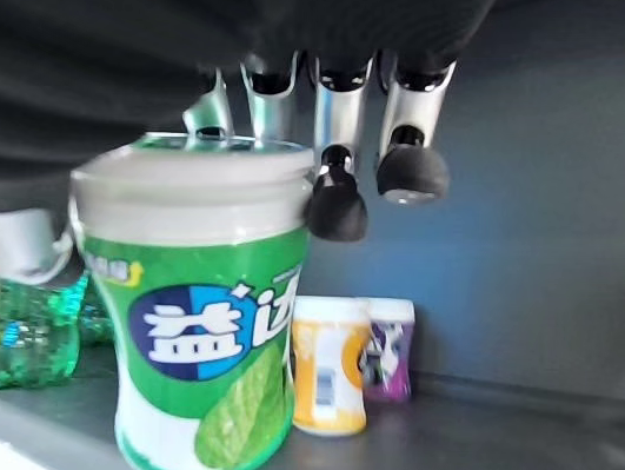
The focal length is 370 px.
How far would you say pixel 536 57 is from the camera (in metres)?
0.35

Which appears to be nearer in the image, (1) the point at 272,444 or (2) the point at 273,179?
(2) the point at 273,179

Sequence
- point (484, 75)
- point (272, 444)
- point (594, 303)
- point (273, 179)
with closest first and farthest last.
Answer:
point (273, 179) < point (272, 444) < point (594, 303) < point (484, 75)

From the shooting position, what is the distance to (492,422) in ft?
0.94

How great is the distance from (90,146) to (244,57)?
0.099 ft

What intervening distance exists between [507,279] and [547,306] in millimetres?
38

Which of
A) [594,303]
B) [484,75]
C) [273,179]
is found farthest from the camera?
[484,75]

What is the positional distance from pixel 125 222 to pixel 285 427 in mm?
79

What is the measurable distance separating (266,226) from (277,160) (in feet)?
0.05

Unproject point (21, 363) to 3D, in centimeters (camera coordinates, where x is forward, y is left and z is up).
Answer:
(30.4, 24.2, -10.7)

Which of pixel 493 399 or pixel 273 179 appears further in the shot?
pixel 493 399

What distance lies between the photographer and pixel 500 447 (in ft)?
0.80

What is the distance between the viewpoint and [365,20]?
2.44 inches

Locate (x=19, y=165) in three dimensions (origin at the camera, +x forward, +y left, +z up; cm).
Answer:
(6.2, 4.9, 1.2)

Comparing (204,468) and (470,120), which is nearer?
(204,468)

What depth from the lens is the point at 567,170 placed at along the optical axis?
0.33 meters

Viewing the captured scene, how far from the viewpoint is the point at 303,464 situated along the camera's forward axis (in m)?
0.20

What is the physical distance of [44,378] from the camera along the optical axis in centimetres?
31.2

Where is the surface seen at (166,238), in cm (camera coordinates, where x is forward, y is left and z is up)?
(8.1, 3.2, -0.1)

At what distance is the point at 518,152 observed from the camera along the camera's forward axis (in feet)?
1.16

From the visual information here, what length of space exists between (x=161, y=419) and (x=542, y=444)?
0.855 feet

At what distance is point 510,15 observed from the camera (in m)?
0.36

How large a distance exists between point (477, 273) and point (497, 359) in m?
0.08
